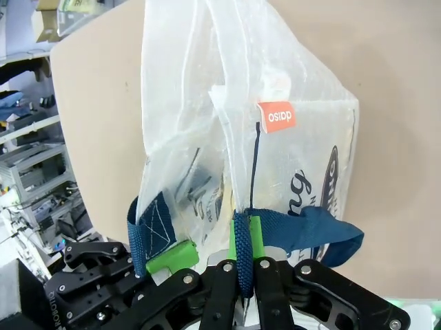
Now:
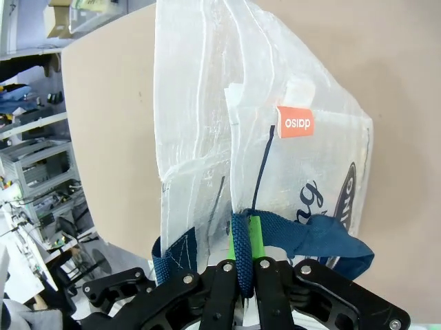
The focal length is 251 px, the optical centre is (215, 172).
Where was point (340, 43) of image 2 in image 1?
[317, 20]
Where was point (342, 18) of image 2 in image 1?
out of view
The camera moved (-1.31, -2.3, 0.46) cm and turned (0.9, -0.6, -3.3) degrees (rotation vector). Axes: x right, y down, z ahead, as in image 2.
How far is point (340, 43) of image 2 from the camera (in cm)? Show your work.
In image 1: (317, 20)
Lens distortion: too large to triangulate
Depth by eye ≈ 27.7 cm
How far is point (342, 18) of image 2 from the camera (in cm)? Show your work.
In image 1: out of view, so can't triangulate
Depth by eye ≈ 26.2 cm
